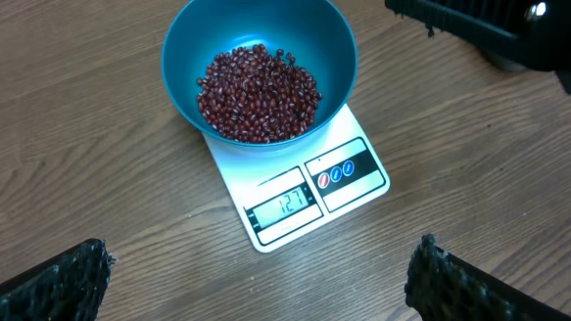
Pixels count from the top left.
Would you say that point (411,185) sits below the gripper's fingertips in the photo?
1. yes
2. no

2. no

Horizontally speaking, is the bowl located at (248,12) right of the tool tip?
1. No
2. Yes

1. No

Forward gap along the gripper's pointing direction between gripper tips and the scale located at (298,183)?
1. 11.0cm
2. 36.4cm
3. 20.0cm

3. 20.0cm

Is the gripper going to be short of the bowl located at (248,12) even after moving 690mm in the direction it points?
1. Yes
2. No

2. No

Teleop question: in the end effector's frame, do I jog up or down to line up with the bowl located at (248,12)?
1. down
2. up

2. up

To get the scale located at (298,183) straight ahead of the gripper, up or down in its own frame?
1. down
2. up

1. down

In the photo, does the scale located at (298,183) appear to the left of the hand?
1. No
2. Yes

1. No

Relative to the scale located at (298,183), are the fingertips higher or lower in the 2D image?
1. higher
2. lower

2. lower

